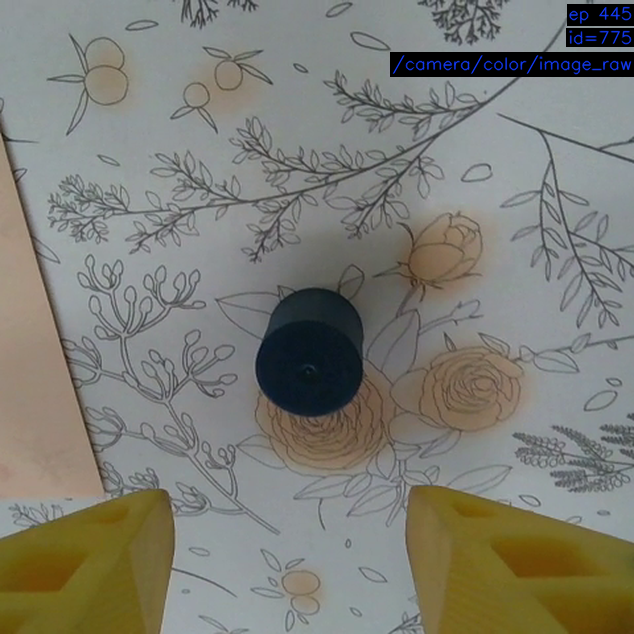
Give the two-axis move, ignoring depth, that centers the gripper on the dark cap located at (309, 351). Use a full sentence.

The lateral and vertical move bringing the gripper in line with the dark cap located at (309, 351) is 0.005 m right and 0.015 m up.

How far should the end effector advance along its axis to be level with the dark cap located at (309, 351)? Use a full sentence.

The approach-axis offset between the TCP and the dark cap located at (309, 351) is 0.033 m.

